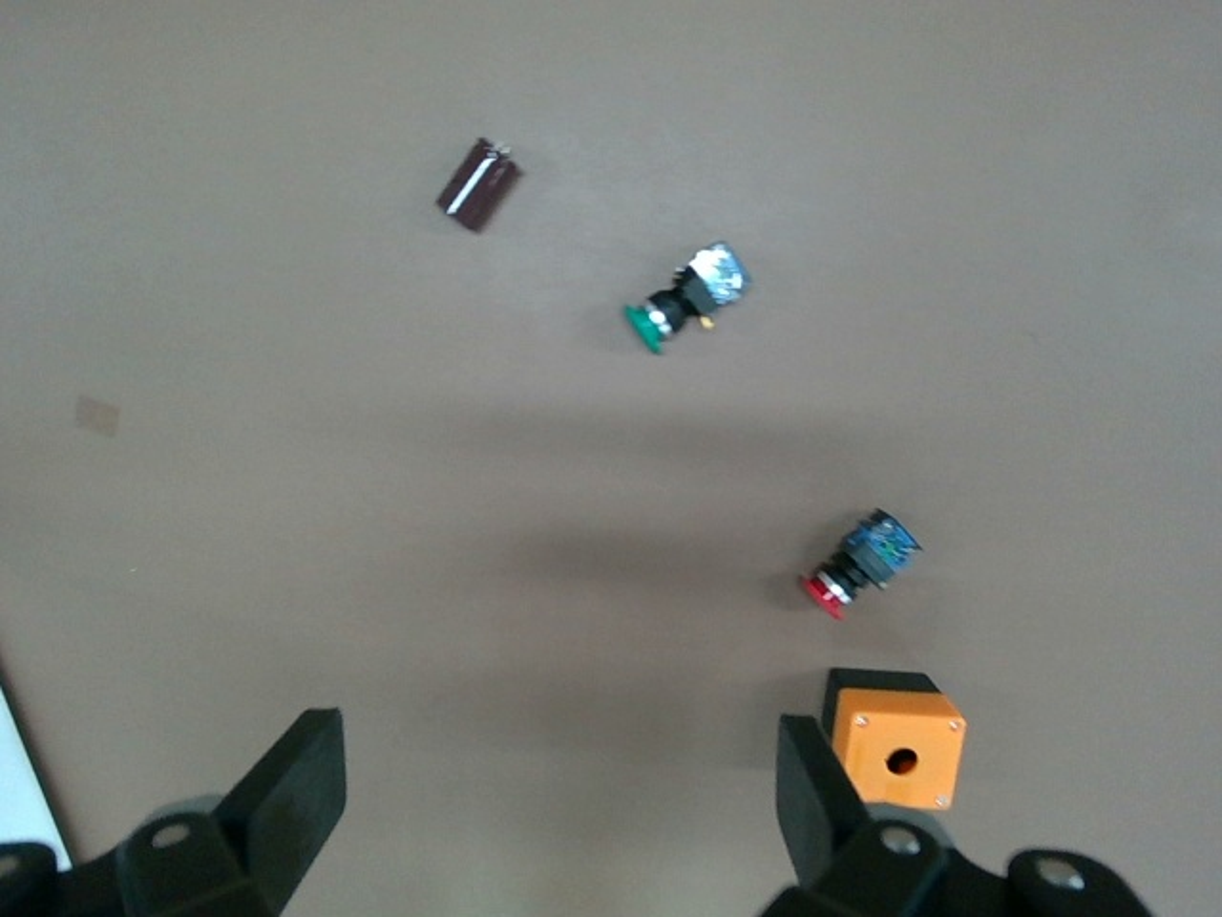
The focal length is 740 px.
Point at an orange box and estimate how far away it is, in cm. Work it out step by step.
Position in the image: (898, 740)
Opposite edges: (893, 804), (901, 689)
Size in pixels = √((901 − 893)² + (804 − 689)²) = 115 px
Real size ≈ 7.8 cm
Depth = focal length × real size / size in pixels = 740 × 7.8 / 115 = 50.2 cm
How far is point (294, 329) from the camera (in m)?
0.51
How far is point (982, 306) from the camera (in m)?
0.49
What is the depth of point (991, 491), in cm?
52.3
